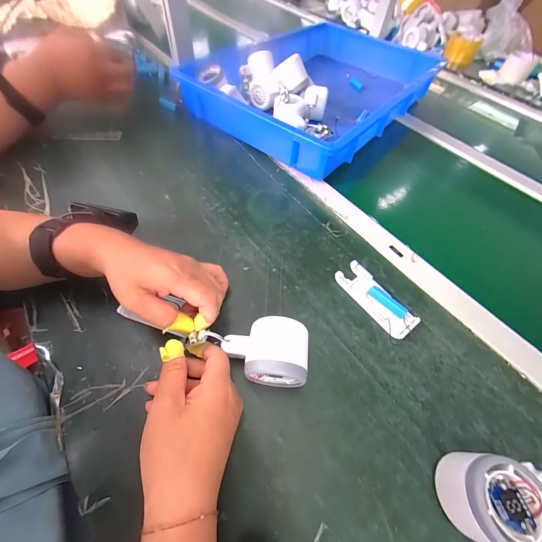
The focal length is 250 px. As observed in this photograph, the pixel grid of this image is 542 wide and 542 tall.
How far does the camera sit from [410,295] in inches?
12.85

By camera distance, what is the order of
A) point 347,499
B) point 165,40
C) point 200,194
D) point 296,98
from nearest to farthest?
point 347,499 → point 200,194 → point 296,98 → point 165,40

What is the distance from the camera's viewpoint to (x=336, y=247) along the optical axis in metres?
0.363

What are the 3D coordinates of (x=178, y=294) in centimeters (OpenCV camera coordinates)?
(-8.6, 2.2, 23.4)

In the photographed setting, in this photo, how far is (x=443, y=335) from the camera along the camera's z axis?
0.983ft

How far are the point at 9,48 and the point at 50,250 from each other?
758 millimetres

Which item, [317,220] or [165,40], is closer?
[317,220]

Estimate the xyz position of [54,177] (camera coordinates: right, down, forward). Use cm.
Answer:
(-35.1, -15.1, 40.7)

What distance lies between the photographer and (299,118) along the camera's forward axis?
18.04 inches

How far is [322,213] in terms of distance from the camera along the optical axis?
1.295 feet

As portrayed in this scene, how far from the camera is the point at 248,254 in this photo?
0.346 metres

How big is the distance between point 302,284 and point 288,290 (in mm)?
20

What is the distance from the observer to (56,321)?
0.280 metres

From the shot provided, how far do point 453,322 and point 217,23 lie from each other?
1293 millimetres

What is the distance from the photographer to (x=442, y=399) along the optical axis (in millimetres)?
263

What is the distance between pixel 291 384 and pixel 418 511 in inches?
5.62

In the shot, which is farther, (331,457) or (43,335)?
(43,335)

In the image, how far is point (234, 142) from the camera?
0.468 metres

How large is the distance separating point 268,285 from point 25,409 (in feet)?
0.842

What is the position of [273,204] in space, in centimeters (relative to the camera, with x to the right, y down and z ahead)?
(0.5, -10.6, 40.0)

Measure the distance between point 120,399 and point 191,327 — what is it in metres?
0.095

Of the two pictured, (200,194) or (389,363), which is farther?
(200,194)

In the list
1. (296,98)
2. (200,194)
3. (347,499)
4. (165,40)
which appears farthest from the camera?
(165,40)
